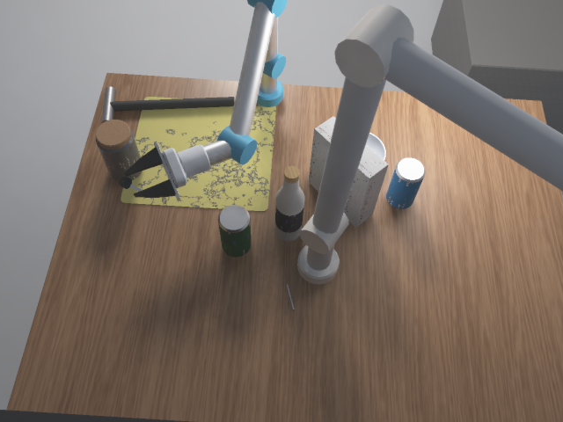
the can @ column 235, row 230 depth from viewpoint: 115cm
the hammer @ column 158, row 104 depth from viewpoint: 144cm
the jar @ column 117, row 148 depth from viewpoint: 124cm
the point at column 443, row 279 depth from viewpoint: 124cm
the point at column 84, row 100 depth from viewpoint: 227cm
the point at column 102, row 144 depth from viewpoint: 123cm
